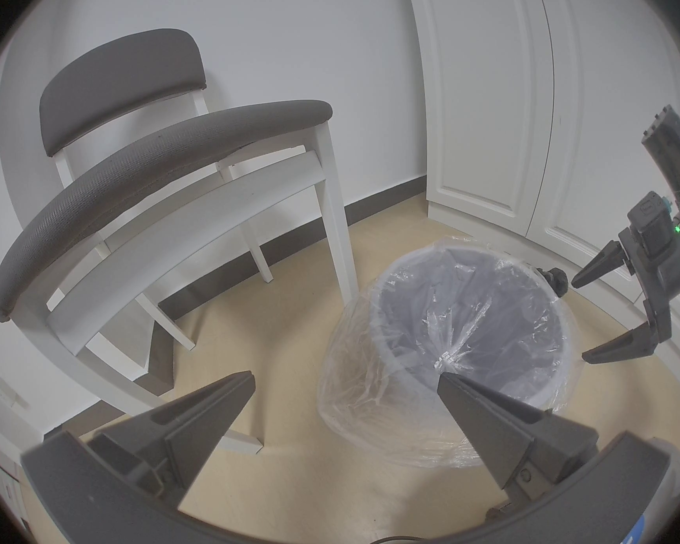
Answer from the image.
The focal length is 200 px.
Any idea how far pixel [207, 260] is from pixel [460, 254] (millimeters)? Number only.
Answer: 698
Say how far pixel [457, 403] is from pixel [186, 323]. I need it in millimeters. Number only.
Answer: 785
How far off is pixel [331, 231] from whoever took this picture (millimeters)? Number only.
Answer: 297
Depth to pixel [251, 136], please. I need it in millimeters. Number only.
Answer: 136
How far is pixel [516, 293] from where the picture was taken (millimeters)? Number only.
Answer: 209
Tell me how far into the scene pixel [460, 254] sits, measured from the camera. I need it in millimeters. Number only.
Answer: 251
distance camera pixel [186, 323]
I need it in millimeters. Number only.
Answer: 586
